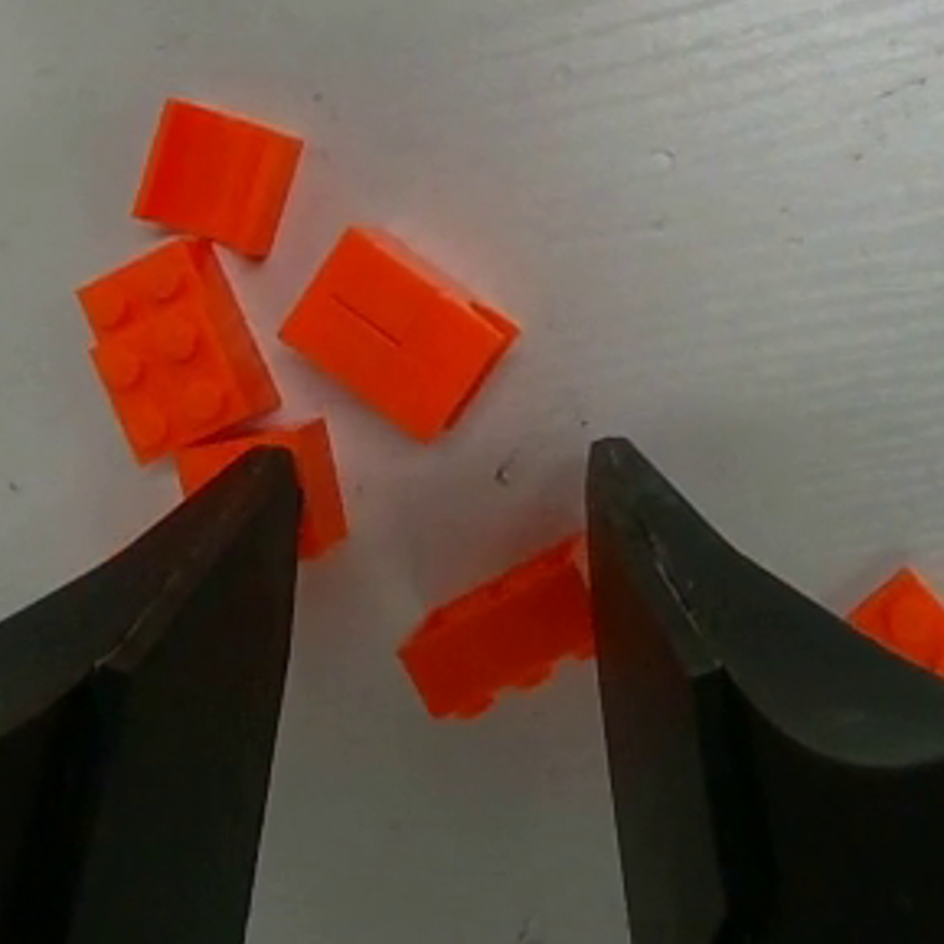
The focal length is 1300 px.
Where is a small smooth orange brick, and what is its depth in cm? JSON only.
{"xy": [213, 181], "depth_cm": 16.2}
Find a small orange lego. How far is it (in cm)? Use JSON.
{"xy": [383, 318], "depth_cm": 14.9}
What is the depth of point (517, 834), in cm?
16.5
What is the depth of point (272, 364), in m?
0.168
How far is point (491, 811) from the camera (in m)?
0.166
